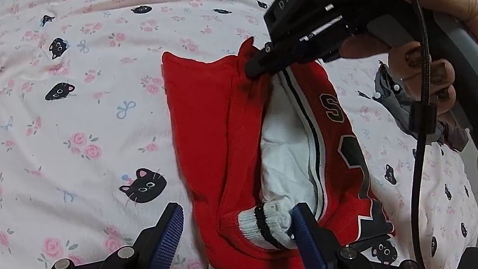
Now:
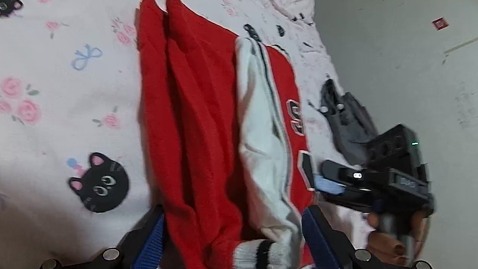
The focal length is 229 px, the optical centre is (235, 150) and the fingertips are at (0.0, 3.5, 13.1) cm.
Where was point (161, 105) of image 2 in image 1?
[183, 127]
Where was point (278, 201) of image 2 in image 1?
[287, 178]
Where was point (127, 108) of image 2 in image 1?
[163, 136]
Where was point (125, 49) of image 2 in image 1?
[153, 96]
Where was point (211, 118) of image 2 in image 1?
[222, 128]
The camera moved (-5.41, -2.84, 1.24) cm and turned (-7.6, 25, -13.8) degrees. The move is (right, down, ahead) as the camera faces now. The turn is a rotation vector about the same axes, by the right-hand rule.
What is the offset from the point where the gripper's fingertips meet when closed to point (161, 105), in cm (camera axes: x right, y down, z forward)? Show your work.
Same point in image 1: (183, 127)
Lens distortion: small
Corrected for the turn = (183, 127) rotated by (7.6, -25, 13.8) degrees = (69, 57)
Shift in x = 69 - 161 = -92 px
Pixels from centre = 69 - 235 = -166 px
Depth = (focal length * move right - pixels from centre * move ahead) / shift = (229 * (-5.41) - (-166) * 1.24) / (-92) = (-1238.89 - (-205.84)) / (-92) = -1033.05 / (-92) = 11.2 cm
Right of the camera ≈ -3.8 cm
Down from the camera ≈ -2.3 cm
Offset = (right, down, depth) - fingertips = (-3.8, -2.3, 11.2) - (0.0, 3.5, 13.1) = (-3.8, -5.8, -1.9) cm
Between the fingers? no
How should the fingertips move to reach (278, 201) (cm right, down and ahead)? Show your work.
Same point in image 1: (287, 178)
Lens distortion: small
Corrected for the turn = (287, 178) rotated by (7.6, -25, 13.8) degrees = (182, 147)
Shift in x = 182 - 278 = -96 px
Pixels from centre = 182 - 235 = -53 px
Depth = (focal length * move right - pixels from centre * move ahead) / shift = (229 * (-5.41) - (-53) * 1.24) / (-96) = (-1238.89 - (-65.72)) / (-96) = -1173.17 / (-96) = 12.2 cm
Right of the camera = (x - centre x) * depth / focal length = (278 - 235) * 12.2 / 229 = 2.3 cm
Down from the camera = (y - centre y) * depth / focal length = (201 - 150) * 12.2 / 229 = 2.7 cm
Offset = (right, down, depth) - fingertips = (2.3, 2.7, 12.2) - (0.0, 3.5, 13.1) = (2.3, -0.8, -0.9) cm
Between the fingers? maybe
